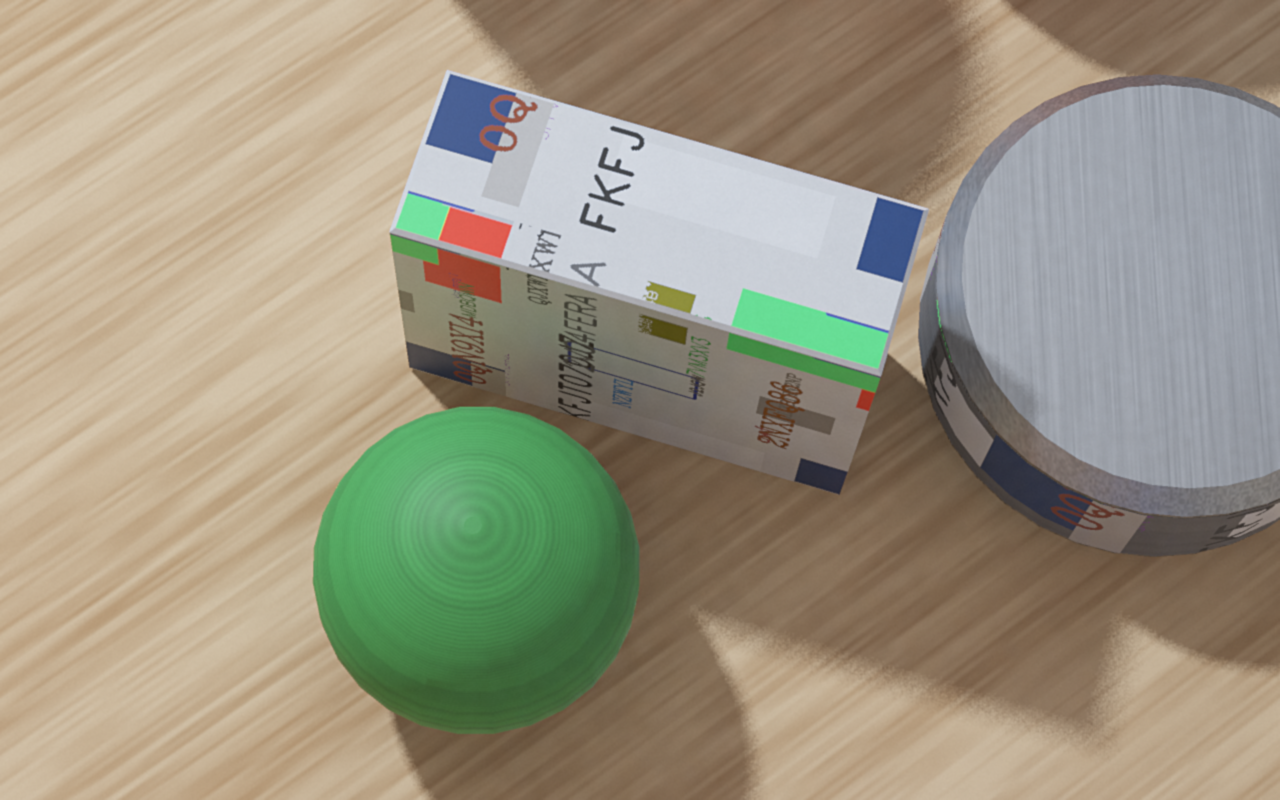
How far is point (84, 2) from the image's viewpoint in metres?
0.549

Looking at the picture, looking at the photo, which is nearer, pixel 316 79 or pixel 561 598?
pixel 561 598

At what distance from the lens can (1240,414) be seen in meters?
0.492

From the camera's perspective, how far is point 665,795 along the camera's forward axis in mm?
503

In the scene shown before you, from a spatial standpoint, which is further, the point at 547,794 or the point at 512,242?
the point at 547,794

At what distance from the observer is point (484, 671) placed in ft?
1.516

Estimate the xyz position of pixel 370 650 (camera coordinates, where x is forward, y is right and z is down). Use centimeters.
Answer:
(46.6, -4.5, 4.2)

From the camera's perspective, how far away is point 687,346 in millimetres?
470

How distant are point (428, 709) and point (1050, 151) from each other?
0.496 feet

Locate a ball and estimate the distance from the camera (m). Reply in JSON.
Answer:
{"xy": [476, 570], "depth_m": 0.457}

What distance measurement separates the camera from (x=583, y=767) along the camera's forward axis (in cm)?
50.4

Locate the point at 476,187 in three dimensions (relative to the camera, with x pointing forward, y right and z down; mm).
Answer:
(463, -27, -35)

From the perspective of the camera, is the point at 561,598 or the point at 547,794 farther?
the point at 547,794

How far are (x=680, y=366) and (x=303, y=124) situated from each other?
0.106 meters

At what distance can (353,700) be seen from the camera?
507 millimetres

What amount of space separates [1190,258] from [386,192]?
15.3 centimetres

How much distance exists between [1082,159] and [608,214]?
0.097 m

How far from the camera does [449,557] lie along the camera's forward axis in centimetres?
45.8
